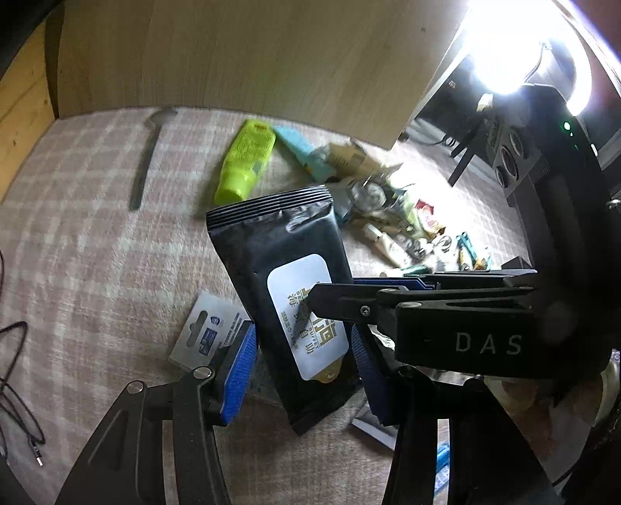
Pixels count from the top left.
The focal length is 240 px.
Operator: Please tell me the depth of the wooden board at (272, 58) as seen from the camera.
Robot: ~19.5 centimeters
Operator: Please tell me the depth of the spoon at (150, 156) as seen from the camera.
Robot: ~18.2 centimeters
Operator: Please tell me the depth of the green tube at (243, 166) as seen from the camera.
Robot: ~19.1 centimeters
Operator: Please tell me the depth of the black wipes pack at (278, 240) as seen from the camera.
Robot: ~11.4 centimeters
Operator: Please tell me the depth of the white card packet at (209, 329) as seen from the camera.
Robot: ~14.6 centimeters
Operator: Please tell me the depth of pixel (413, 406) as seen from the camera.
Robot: ~5.8 centimeters
